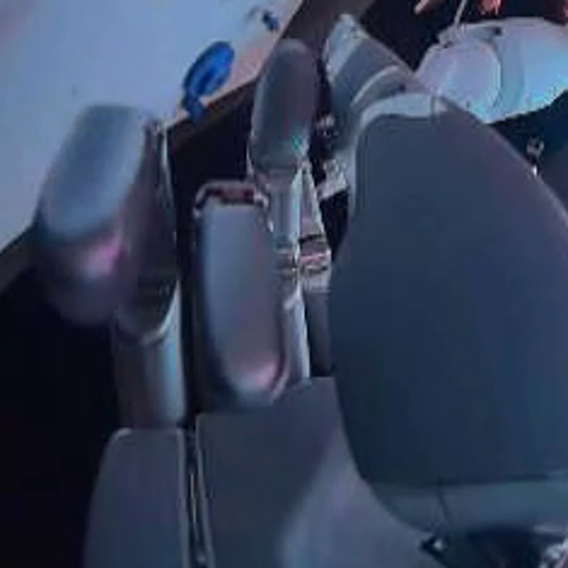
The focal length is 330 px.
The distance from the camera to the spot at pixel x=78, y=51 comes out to 0.158 m.
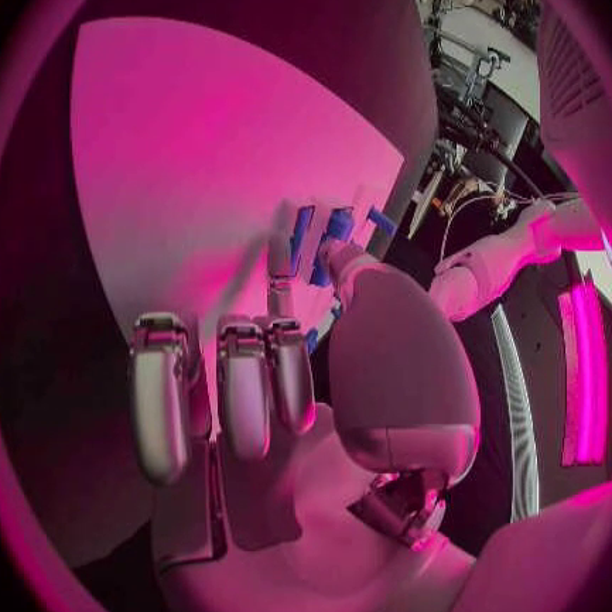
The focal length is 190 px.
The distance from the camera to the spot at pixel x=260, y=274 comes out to 0.146 m.
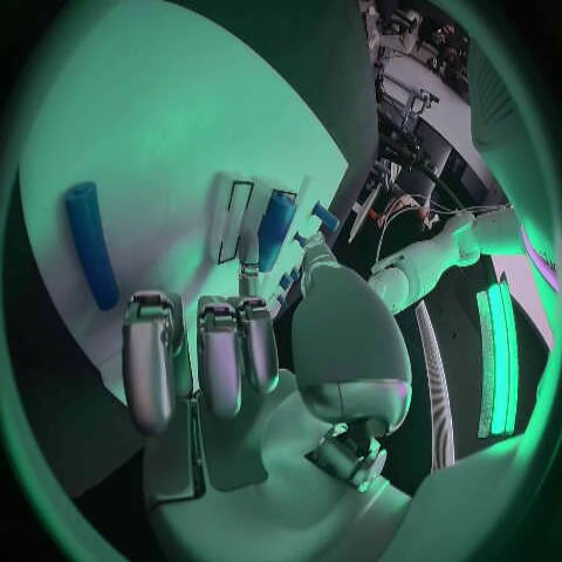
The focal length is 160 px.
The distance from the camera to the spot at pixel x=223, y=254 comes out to 0.119 m.
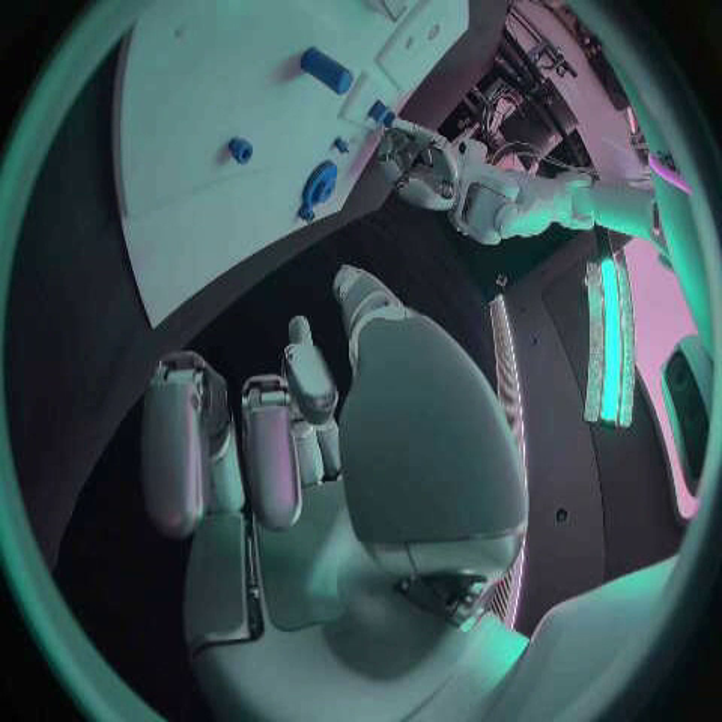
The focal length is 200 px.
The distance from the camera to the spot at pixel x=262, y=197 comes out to 0.175 m.
